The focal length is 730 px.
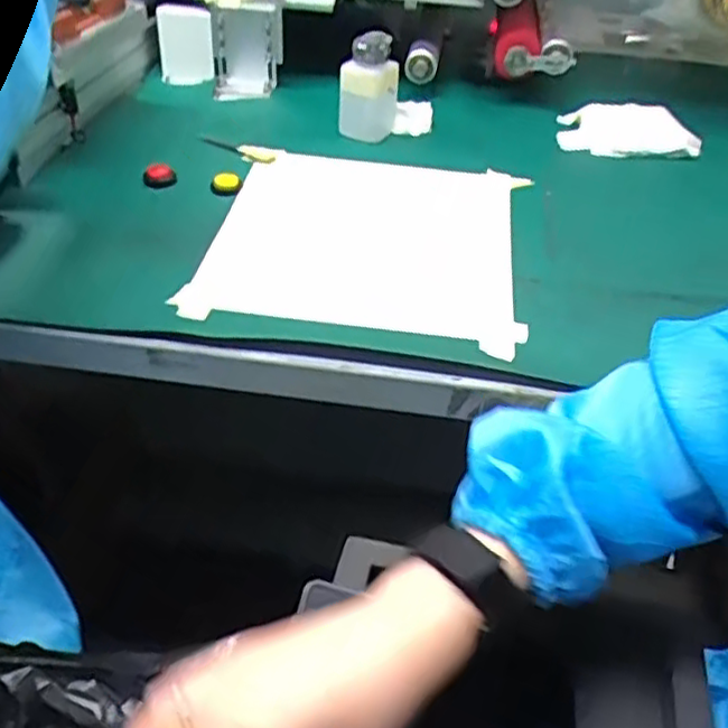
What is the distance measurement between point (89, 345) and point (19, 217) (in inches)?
8.37

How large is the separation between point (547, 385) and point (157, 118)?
2.013 feet

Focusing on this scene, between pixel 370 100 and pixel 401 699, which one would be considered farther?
pixel 370 100

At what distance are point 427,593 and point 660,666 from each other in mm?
196

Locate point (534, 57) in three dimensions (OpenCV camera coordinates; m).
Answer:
(0.257, -0.462, 1.105)

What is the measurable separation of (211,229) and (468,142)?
1.573 ft

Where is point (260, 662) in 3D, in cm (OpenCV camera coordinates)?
(-4.4, 12.8, 31.3)

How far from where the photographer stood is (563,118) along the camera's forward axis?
1.00m

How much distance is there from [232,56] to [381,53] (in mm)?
258

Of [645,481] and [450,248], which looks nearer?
[645,481]

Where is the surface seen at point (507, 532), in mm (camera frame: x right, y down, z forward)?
(65, 76, 331)

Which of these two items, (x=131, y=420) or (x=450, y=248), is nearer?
(x=450, y=248)

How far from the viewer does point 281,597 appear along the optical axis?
1.30 metres

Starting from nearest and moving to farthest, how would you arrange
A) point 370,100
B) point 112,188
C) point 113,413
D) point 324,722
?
1. point 324,722
2. point 112,188
3. point 370,100
4. point 113,413

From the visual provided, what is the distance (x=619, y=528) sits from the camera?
0.33 meters

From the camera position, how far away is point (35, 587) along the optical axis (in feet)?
2.07

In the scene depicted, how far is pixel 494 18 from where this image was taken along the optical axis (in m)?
1.14

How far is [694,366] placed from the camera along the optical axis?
0.35m

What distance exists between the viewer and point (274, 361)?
0.56m

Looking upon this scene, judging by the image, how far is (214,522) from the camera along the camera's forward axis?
129.0cm

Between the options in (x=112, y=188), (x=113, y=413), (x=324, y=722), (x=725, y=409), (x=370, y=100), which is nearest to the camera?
(x=324, y=722)

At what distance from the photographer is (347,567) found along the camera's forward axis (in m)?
0.48

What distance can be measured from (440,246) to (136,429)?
0.65 meters
